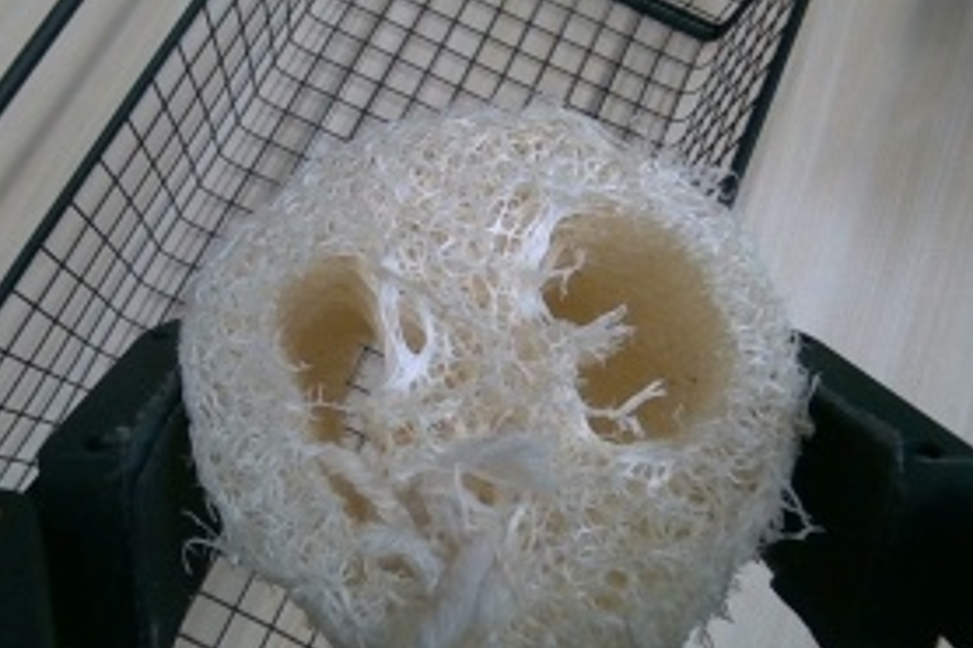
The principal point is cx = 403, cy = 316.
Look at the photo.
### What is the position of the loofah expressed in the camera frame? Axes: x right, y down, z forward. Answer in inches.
(0.3, 0.2, 2.4)

